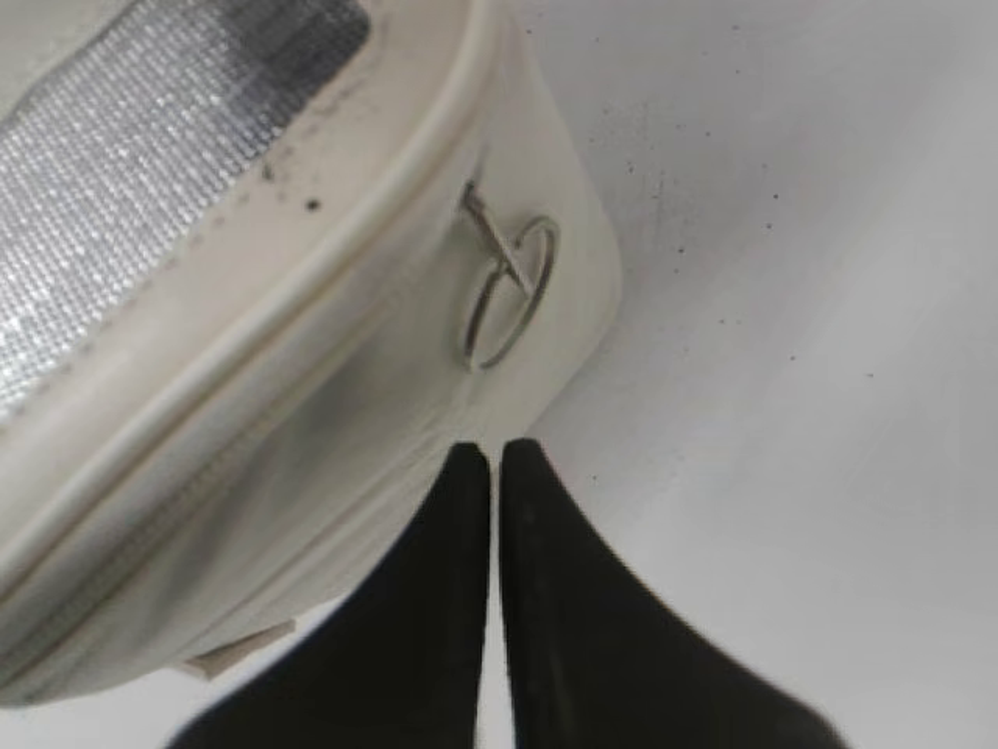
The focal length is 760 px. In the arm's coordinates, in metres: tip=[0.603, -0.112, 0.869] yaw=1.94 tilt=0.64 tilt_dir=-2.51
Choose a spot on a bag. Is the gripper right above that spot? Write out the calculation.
Bag: pixel (309, 250)
Where the gripper would land: (549, 498)
Gap right in the picture ~ -0.011 m
Gap up in the picture ~ 0.028 m
Picture right, in the arm's axes = (cos(yaw), sin(yaw)) = (cos(1.94), sin(1.94)) = (-0.361, 0.933)
Picture up, in the arm's axes = (-sin(yaw), cos(yaw)) = (-0.933, -0.361)
Move = gap right * picture right + gap up * picture up = -0.011 * (-0.361, 0.933) + 0.028 * (-0.933, -0.361) = (-0.022, -0.020) m
New position = tip + move = (0.603, -0.112) + (-0.022, -0.020) = (0.581, -0.132) m
Length of the move = sqrt((-0.022)**2 + (-0.020)**2) = 0.030 m
Lined up (within 0.02 m)? 0.030 >= 0.02, so no
